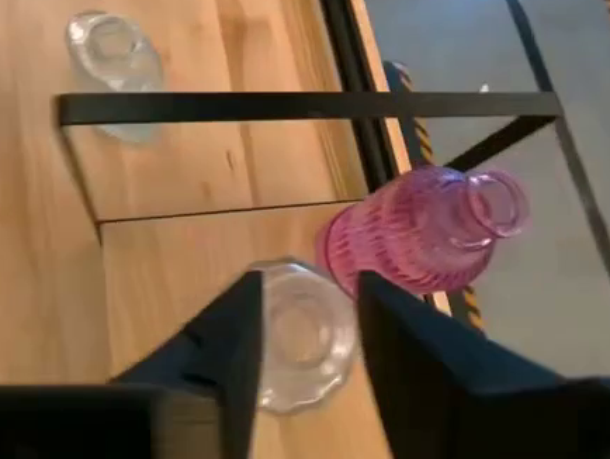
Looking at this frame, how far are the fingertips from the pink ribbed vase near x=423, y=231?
Roughly 0.109 m.
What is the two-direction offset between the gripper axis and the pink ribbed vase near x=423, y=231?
Right 0.056 m, then down 0.024 m.
